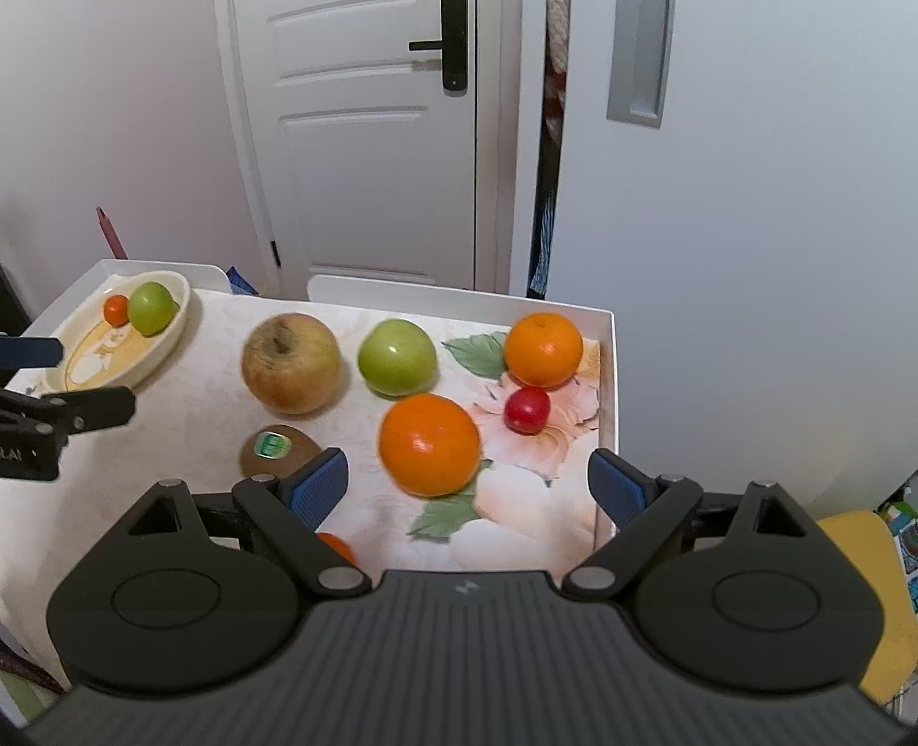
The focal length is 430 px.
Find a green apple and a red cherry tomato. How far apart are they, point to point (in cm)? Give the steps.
Green apple: pixel (396, 358), depth ≈ 28.3 cm
Red cherry tomato: pixel (527, 407), depth ≈ 27.4 cm
Difference across the image ≈ 9.1 cm
Depth difference = 28.3 − 27.4 = 0.9 cm
Total distance = √(difference across the image² + depth difference²) = √(9.1² + 0.9²) = 9.1 cm
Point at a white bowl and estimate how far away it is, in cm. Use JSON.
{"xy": [154, 356], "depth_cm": 30.7}
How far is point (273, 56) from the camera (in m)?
0.959
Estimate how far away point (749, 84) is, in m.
0.233
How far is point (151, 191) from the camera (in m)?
0.882
